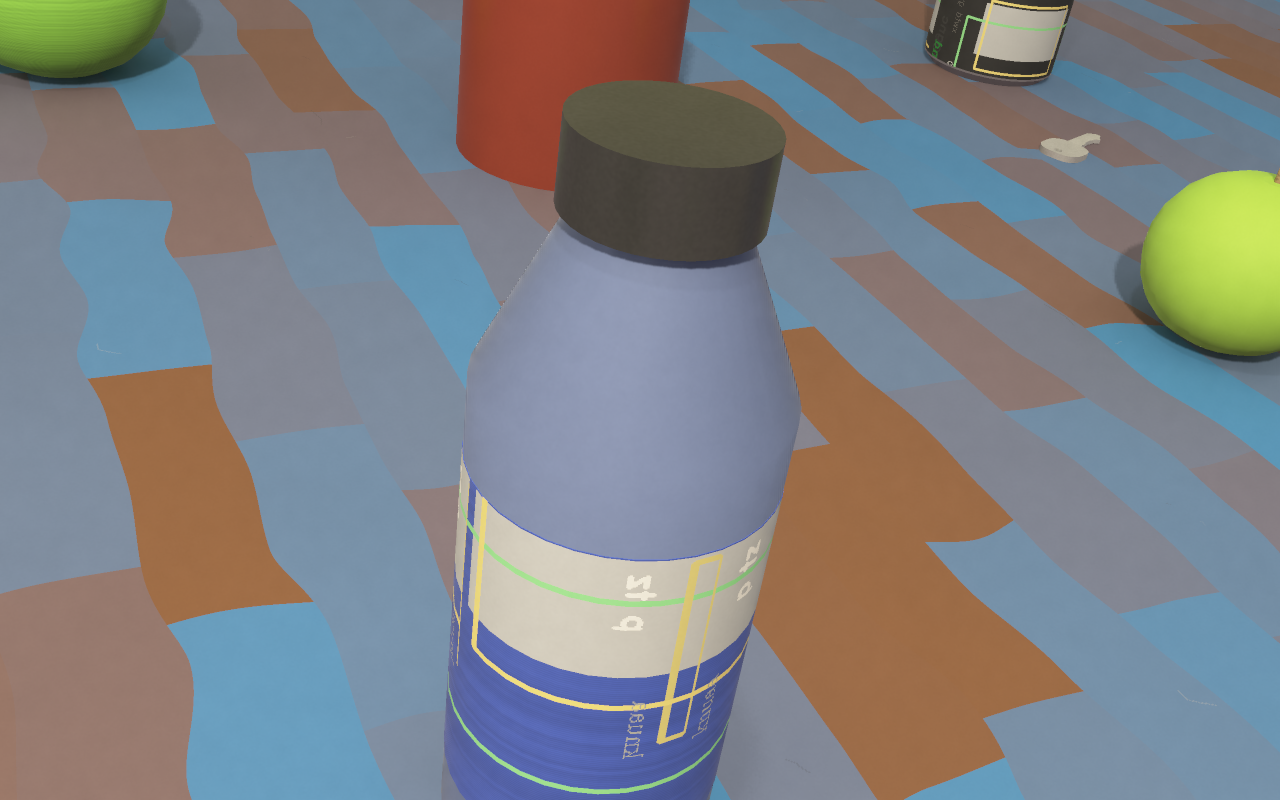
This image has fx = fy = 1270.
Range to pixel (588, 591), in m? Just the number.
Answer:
0.182
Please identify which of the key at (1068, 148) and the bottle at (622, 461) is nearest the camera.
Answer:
bottle
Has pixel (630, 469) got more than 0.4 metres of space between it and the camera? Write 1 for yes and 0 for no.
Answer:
0
